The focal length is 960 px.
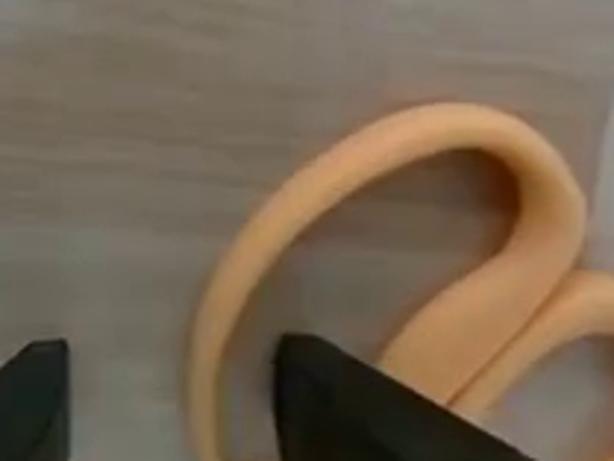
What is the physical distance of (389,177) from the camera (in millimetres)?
112

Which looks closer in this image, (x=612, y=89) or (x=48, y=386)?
(x=48, y=386)

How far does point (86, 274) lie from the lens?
11.2 cm

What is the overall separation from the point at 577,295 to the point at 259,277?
3.6 centimetres

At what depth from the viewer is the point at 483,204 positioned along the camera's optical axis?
0.378 feet

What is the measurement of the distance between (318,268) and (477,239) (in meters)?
0.02

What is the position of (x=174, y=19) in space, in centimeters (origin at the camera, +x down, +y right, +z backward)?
(-2.3, -1.4, -10.3)

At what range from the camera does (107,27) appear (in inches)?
3.99

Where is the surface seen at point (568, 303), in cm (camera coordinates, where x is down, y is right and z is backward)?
(0.8, 2.9, -11.8)

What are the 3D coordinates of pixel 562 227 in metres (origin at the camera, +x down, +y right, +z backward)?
(0.000, 0.028, -0.115)

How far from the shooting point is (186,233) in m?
0.11

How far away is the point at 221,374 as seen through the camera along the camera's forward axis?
0.12 metres

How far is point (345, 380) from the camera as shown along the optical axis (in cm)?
9.3

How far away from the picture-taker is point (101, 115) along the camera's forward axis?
105 mm

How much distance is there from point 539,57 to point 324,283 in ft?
0.11

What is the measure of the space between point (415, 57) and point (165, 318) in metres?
0.04

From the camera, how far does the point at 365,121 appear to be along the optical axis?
0.11 meters
